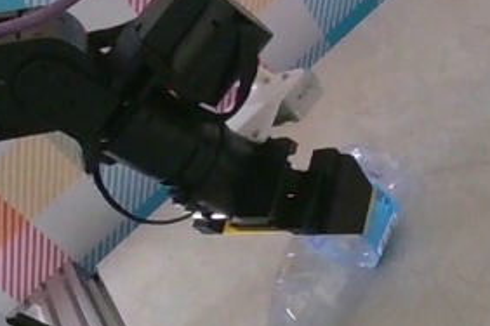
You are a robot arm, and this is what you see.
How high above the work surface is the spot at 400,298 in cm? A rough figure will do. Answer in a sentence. It's 0cm up.
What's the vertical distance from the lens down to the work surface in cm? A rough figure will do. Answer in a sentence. It's 41cm up.
